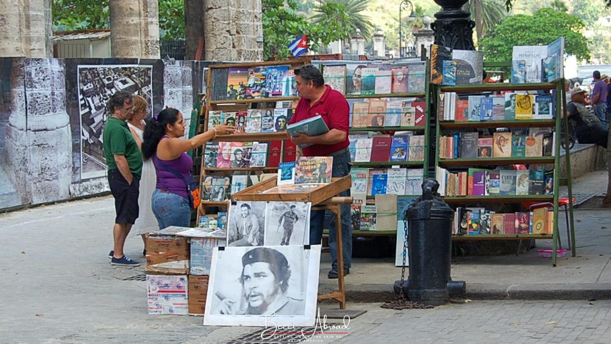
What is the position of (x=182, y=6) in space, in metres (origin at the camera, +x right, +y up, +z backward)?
(-3.93, 5.29, -30.95)

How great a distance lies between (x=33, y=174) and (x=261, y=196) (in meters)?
8.09

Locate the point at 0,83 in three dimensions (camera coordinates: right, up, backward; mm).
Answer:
(-4338, 1261, -13781)

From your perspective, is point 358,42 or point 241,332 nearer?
point 241,332

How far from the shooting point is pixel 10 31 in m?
17.2

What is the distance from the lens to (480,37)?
247ft

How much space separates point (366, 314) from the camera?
783 centimetres

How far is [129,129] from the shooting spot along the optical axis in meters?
10.1

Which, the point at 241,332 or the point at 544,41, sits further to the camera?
the point at 544,41

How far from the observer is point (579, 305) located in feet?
25.5

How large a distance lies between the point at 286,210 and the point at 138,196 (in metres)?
3.11

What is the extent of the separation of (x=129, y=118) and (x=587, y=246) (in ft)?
16.5

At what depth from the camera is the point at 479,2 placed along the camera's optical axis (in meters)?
67.8

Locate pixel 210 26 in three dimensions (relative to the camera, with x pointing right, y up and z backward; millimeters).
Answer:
(-2193, 3351, -22359)

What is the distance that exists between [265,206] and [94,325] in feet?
5.31

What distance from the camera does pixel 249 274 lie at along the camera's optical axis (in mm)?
7441

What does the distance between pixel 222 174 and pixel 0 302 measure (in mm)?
2611

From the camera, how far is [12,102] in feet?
45.9

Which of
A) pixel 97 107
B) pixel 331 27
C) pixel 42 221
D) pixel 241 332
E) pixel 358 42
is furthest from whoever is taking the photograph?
pixel 358 42

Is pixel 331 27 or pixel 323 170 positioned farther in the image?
pixel 331 27

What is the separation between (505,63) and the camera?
31.6 feet

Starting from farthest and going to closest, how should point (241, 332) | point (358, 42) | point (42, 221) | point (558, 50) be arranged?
point (358, 42) > point (42, 221) > point (558, 50) > point (241, 332)

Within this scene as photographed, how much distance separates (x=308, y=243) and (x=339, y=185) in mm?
717
